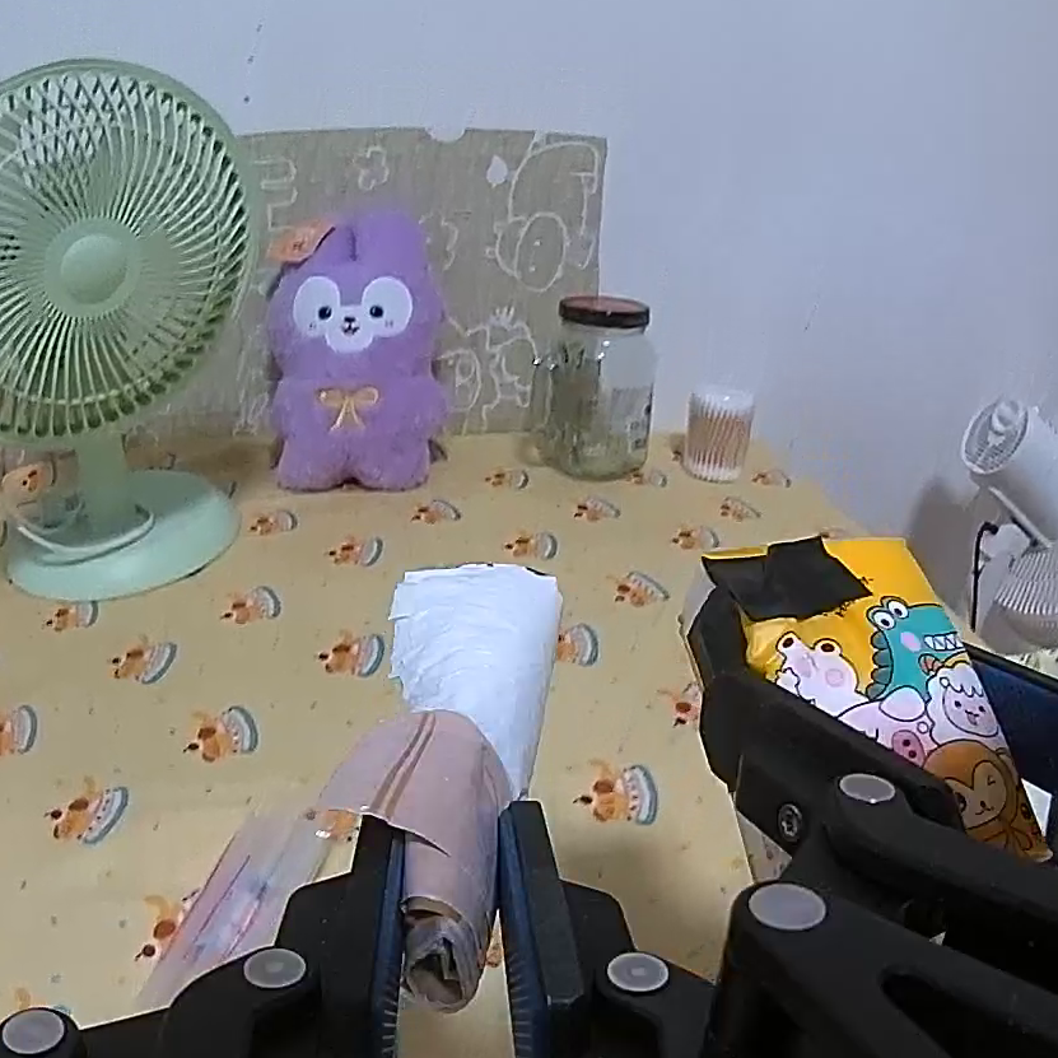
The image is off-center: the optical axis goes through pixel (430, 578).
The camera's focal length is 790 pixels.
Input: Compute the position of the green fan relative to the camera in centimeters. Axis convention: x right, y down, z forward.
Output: (-18.0, -18.2, 31.6)
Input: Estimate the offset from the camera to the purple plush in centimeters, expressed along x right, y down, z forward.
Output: (-6.7, -21.8, 55.0)
